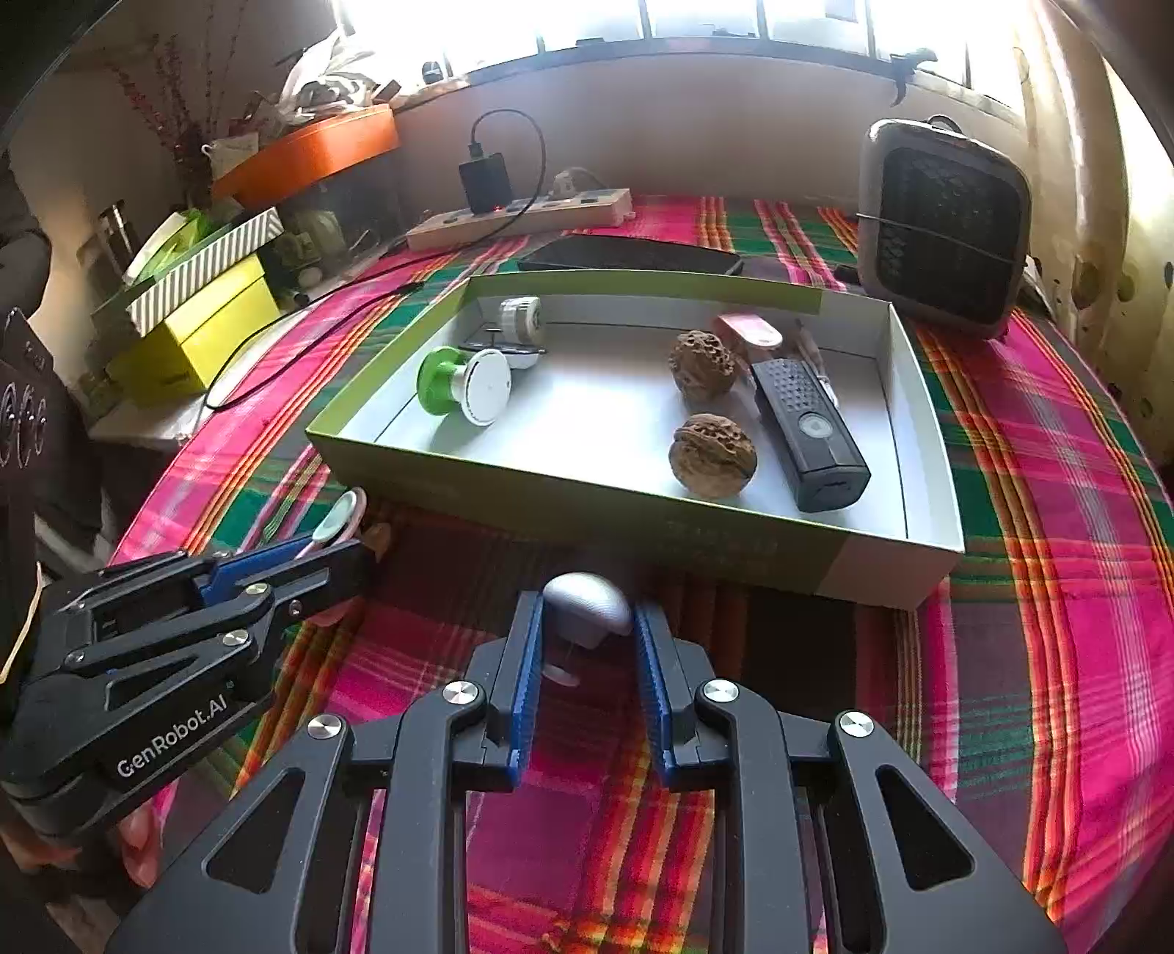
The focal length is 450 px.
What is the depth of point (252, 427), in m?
0.26
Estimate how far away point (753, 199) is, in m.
0.43
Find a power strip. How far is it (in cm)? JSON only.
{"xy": [601, 207], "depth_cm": 37.7}
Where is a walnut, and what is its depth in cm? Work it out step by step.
Position in the image: (711, 455)
Opposite edges: (681, 426), (743, 487)
Span in pixels = √((743 − 681)² + (487 − 426)²) = 87 px
Real span ≈ 2.9 cm
Depth = focal length × real span / span in pixels = 450 × 2.9 / 87 = 15.0 cm
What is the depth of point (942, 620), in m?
0.11
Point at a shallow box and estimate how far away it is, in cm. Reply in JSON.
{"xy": [569, 481], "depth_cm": 12.5}
